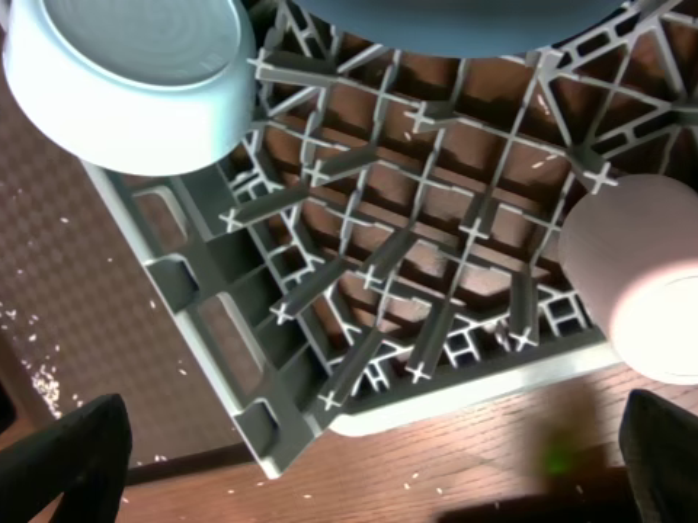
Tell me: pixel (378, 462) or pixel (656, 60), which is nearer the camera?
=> Pixel (656, 60)
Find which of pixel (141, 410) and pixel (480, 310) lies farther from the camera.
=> Pixel (141, 410)
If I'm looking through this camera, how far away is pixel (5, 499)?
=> 6.5 cm
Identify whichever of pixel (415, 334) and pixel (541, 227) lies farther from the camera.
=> Pixel (415, 334)
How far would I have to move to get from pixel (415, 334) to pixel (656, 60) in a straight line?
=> 21.1 cm
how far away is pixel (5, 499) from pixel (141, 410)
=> 41.3 cm
